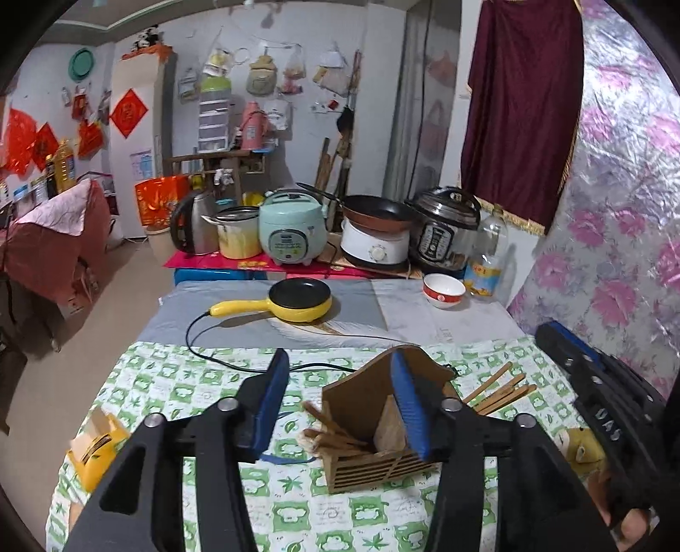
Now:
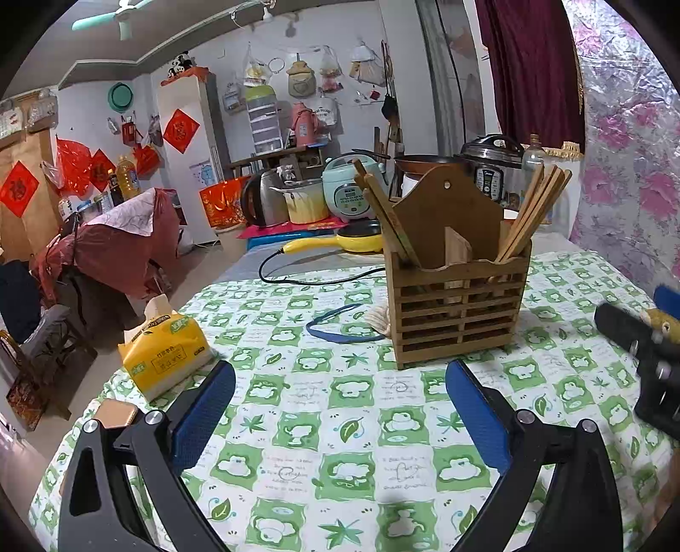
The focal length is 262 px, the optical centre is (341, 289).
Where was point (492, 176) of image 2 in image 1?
[441, 236]
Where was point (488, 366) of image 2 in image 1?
[408, 493]
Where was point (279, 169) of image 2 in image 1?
[218, 172]
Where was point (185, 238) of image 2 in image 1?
[115, 231]
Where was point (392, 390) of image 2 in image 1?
[324, 515]
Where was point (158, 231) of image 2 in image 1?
[88, 229]
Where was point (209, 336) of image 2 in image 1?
hidden
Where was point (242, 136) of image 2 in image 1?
[188, 127]
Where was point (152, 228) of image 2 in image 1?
[83, 226]
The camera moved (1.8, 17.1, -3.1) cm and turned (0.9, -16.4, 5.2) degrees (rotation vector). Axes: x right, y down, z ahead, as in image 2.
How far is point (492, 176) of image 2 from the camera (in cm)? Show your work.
In image 1: (441, 236)
Lens distortion: too large to triangulate
Depth: about 68.8 cm
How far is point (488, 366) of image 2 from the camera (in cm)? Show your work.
In image 1: (408, 493)
Lens distortion: too large to triangulate
Depth: about 24.2 cm
